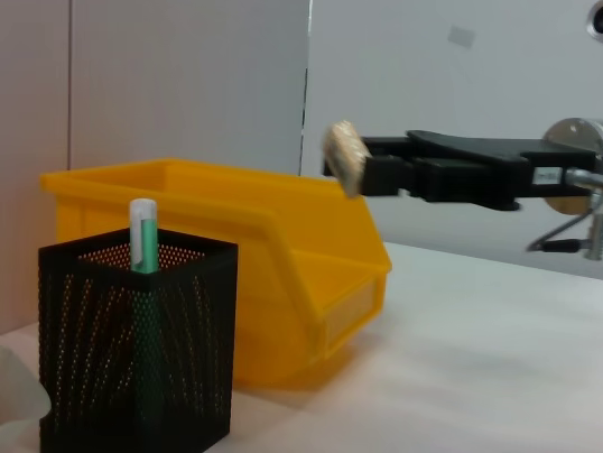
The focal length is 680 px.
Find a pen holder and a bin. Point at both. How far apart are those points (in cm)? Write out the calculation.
Pen holder: at (138, 345), depth: about 32.0 cm
Bin: at (315, 265), depth: about 54.5 cm
Gap across the image: about 7.2 cm
Depth gap = 54.5 - 32.0 = 22.5 cm
Straight-line distance = sqrt(gap across the image^2 + depth gap^2) = sqrt(7.2^2 + 22.5^2) = 23.6 cm
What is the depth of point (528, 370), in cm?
51.2
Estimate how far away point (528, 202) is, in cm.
83.5
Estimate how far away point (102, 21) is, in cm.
55.3
